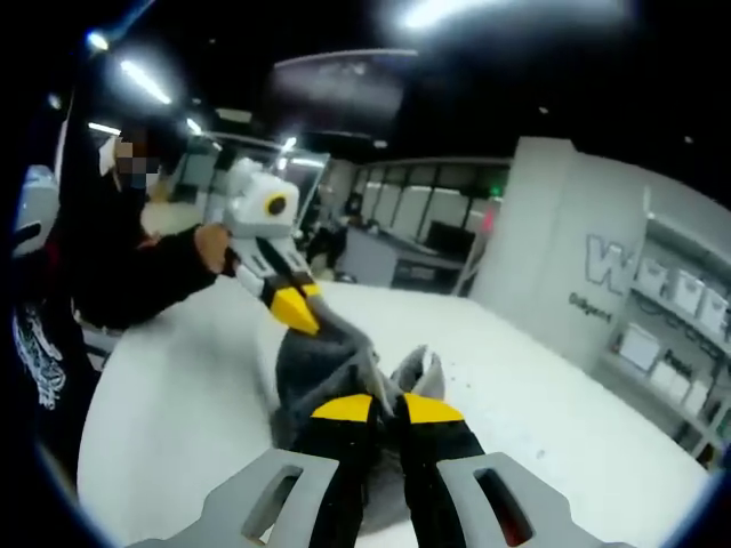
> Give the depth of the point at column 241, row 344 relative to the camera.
Estimated at 13.2 inches.
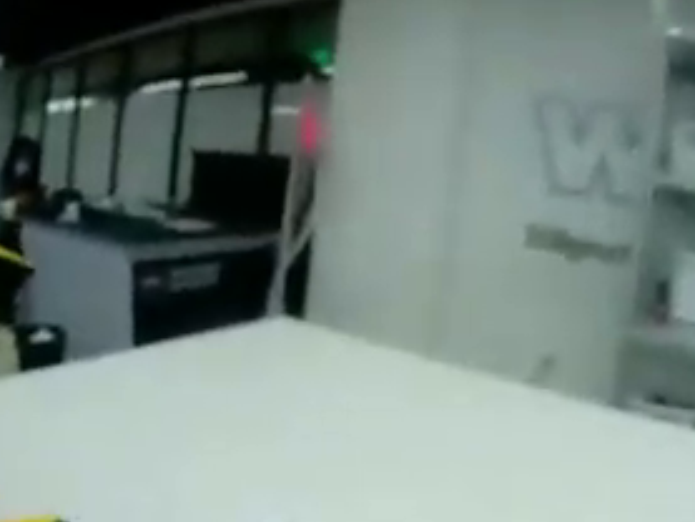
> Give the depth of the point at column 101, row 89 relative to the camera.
Estimated at 191.2 inches.
